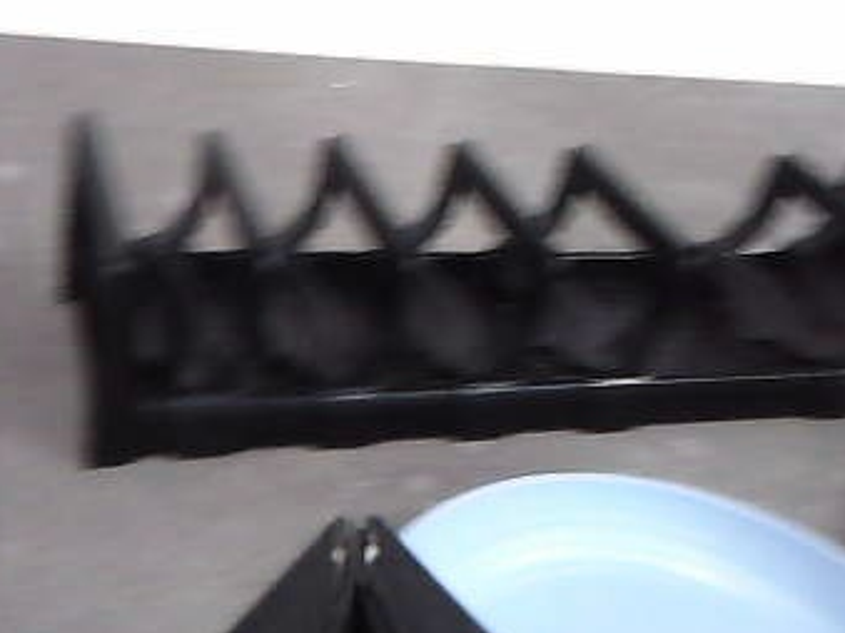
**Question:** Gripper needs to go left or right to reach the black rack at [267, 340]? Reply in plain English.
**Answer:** From the hand's current position, the black rack at [267, 340] is to the left.

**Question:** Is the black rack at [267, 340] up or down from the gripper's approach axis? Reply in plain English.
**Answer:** For pointing at the black rack at [267, 340], the required vertical shift in the gripper's frame is down.

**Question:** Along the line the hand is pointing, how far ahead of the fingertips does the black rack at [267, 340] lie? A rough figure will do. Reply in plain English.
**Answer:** Projected onto the approach axis, the distance from the fingertips to the black rack at [267, 340] comes to 29 cm.

